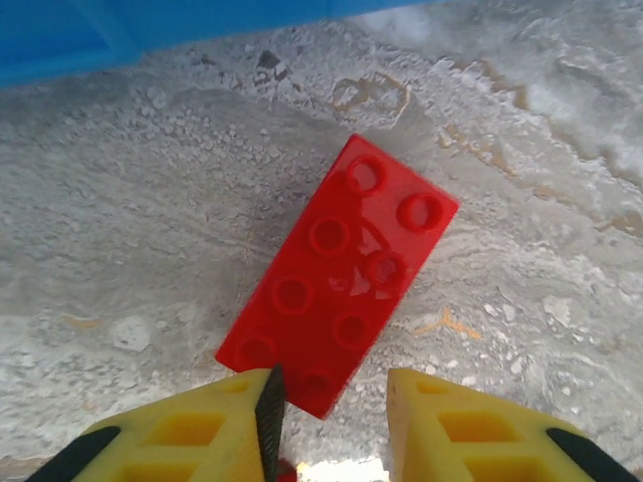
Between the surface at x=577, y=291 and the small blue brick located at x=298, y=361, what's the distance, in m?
no small blue brick in view
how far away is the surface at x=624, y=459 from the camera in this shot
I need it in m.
0.124
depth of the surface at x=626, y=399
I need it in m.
0.122
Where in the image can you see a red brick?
x=342, y=276
